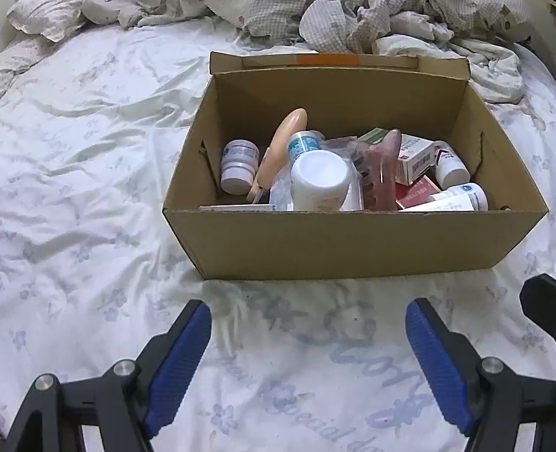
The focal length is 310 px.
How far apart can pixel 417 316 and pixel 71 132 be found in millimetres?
583

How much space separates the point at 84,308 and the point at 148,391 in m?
0.233

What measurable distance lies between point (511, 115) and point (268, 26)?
48.2 cm

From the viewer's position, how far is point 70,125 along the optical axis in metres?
0.468

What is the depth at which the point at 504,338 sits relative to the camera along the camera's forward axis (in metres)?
0.206

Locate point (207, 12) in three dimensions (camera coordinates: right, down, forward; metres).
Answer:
(-0.236, -0.654, 0.779)

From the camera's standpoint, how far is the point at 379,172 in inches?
10.68

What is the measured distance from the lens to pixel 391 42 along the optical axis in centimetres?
42.5

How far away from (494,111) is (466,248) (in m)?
0.315

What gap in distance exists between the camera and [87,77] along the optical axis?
598 millimetres

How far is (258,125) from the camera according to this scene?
1.127 feet

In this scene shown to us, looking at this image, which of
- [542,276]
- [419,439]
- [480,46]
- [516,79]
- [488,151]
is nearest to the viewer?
[542,276]

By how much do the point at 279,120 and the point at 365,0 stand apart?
383 millimetres

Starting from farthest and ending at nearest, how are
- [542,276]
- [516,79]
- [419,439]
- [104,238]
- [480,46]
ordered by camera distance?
[480,46] > [516,79] > [104,238] > [419,439] > [542,276]

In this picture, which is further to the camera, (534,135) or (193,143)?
(534,135)

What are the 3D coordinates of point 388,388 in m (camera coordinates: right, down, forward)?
(0.080, 0.123, 0.199)

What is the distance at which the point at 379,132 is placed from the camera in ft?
1.078

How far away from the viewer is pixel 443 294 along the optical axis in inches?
9.52

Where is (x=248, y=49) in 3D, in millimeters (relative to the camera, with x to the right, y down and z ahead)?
(-67, -356, 555)

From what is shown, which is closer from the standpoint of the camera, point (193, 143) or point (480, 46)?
point (193, 143)

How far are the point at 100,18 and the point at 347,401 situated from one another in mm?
1398

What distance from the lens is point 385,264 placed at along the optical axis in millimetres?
237

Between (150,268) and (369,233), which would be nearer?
(369,233)
